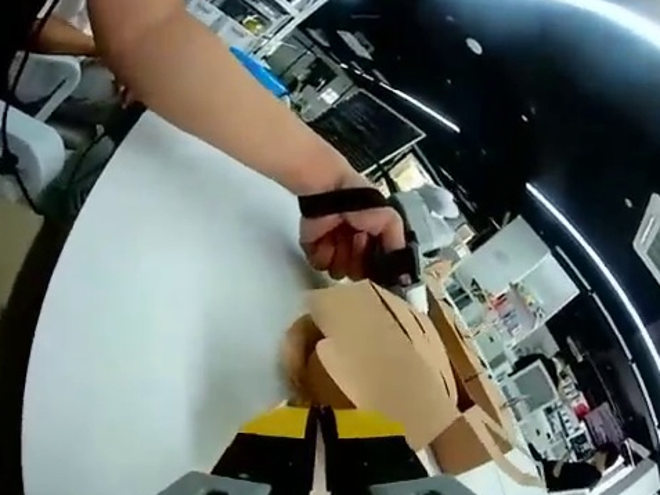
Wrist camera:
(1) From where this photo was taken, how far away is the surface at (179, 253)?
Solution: Somewhere near 18.0 cm.
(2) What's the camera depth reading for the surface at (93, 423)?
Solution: About 7.1 cm.
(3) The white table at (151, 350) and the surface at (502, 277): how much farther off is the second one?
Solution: The gap is 396.3 cm.
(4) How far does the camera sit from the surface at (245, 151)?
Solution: Maybe 24.3 cm.
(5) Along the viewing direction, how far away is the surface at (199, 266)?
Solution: That's 19.0 cm.
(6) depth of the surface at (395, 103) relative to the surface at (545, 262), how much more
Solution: By about 161.2 cm.
